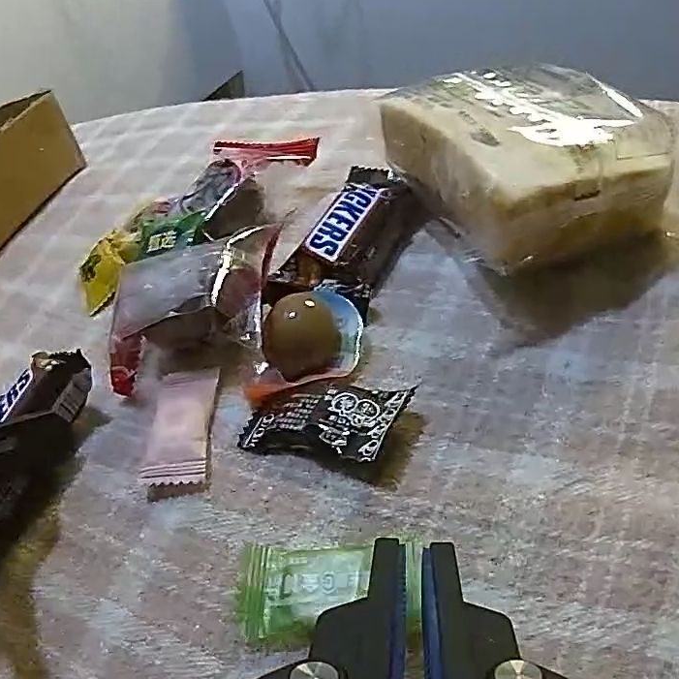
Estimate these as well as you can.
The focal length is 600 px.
Question: From this photo, how wide is the chocolate ball, in inches?
Answer: About 1.0 in

Question: Between the chocolate ball and the thin green packet, which is further from where the shot was taken?
Answer: The chocolate ball

